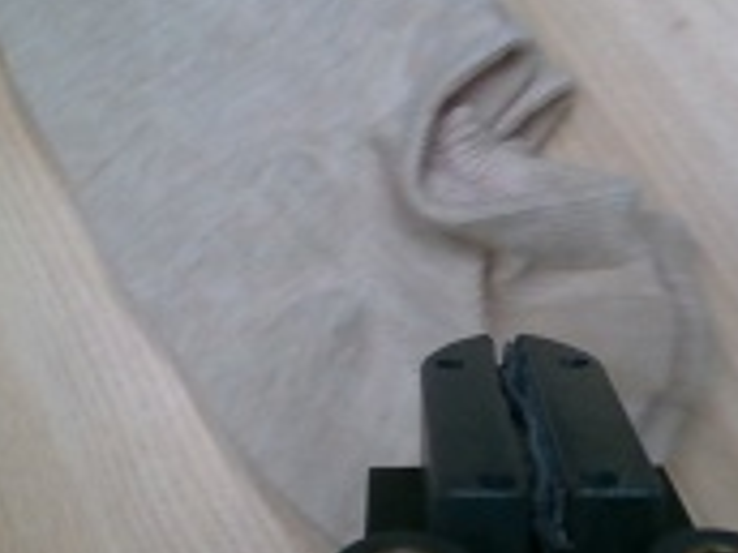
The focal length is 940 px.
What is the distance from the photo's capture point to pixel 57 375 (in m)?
0.17

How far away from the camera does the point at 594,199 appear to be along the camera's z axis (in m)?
0.16

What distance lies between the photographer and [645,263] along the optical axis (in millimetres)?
158

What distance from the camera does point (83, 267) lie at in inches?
7.10

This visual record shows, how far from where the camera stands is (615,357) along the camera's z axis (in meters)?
0.15

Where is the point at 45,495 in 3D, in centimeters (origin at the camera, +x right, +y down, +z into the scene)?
(-5.7, 3.9, 16.7)

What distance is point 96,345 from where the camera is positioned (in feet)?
0.57

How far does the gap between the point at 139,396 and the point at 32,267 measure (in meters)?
0.04

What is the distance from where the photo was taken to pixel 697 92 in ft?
0.55

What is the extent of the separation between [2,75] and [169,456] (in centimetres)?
9.0

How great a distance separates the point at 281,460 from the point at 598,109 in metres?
0.08

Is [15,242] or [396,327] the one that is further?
[15,242]

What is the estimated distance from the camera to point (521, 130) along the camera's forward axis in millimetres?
171

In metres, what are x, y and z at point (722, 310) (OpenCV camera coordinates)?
(0.059, 0.006, 0.153)

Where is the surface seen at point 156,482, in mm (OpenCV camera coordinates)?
(-37, 36, 163)

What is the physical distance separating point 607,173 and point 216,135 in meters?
0.07

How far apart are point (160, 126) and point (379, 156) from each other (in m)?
0.04

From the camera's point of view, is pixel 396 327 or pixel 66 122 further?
pixel 66 122

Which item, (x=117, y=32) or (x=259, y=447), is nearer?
(x=259, y=447)

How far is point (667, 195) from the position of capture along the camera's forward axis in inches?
6.34

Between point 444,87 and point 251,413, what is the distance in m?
0.07
